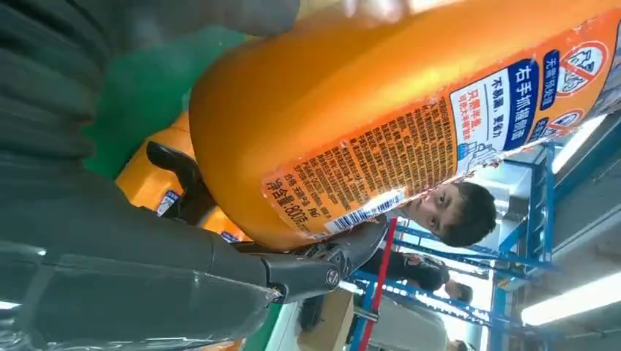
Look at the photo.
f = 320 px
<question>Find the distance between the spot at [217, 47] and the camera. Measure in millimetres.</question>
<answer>Roughly 373 millimeters from the viewpoint.</answer>
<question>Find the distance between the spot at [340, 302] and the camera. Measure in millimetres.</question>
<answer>Roughly 997 millimeters from the viewpoint.</answer>
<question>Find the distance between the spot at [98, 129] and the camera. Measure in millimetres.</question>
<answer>Roughly 261 millimeters from the viewpoint.</answer>
